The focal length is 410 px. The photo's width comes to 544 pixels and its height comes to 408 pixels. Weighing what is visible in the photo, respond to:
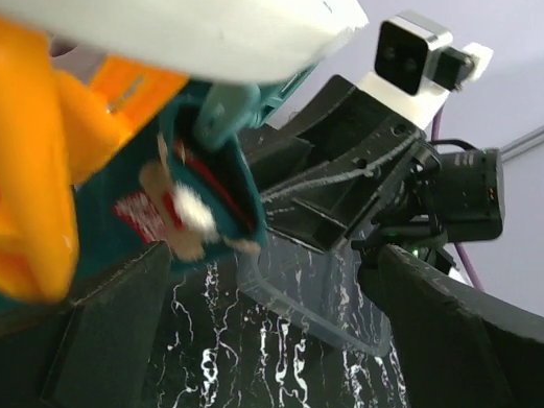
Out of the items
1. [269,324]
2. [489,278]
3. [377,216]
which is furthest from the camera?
[489,278]

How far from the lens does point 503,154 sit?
3.219 ft

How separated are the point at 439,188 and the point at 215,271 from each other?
405 millimetres

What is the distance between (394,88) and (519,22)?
0.60 m

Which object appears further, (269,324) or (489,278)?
(489,278)

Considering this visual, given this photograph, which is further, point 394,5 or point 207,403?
point 394,5

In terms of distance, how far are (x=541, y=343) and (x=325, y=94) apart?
0.765ft

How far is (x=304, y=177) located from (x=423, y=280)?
0.13m

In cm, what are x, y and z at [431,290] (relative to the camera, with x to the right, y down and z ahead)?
(3.9, 2.1, 9.8)

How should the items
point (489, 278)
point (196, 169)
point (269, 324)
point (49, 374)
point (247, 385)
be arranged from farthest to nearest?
point (489, 278) → point (269, 324) → point (247, 385) → point (196, 169) → point (49, 374)

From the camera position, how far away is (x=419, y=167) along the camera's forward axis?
316mm

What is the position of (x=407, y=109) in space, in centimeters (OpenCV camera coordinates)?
(8.8, -6.2, 26.2)

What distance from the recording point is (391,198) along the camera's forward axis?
298 mm

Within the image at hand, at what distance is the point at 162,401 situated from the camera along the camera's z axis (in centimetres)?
49.4

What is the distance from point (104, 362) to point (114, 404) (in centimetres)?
1.4

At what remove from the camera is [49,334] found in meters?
0.08

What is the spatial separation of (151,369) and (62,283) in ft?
1.49

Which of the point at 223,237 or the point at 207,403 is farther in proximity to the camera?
the point at 207,403

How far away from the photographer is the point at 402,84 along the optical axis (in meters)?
0.26

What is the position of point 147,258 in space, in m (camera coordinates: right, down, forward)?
(-0.039, 0.017, 0.128)

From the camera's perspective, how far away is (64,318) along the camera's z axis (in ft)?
0.27

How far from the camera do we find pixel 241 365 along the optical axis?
588 millimetres

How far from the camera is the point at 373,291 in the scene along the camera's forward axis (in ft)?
1.15
